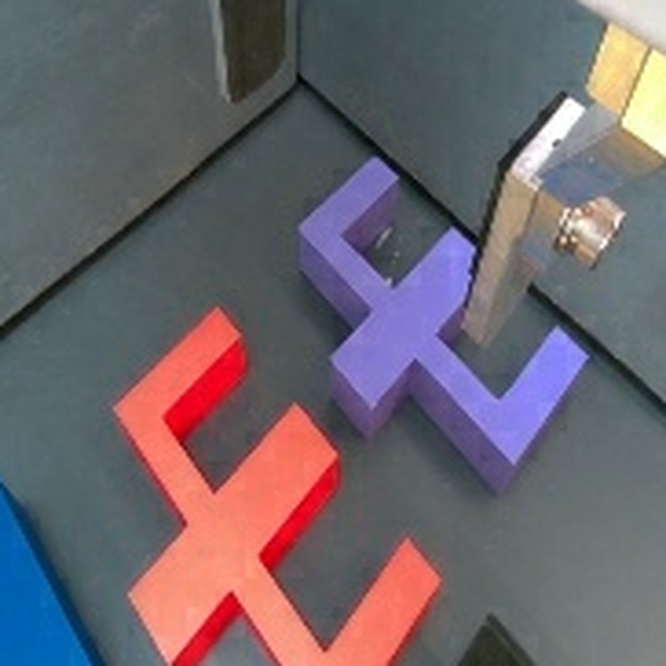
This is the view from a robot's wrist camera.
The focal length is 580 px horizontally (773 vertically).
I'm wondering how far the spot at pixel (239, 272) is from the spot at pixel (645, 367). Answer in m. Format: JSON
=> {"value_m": 0.24}
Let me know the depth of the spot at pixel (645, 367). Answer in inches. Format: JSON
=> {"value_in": 13}
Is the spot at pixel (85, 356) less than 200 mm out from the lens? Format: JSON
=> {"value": false}
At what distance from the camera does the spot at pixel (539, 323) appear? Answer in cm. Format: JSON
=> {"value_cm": 35}
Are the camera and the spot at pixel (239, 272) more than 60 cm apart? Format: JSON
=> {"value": false}
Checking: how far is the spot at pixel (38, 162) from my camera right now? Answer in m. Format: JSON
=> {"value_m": 0.33}
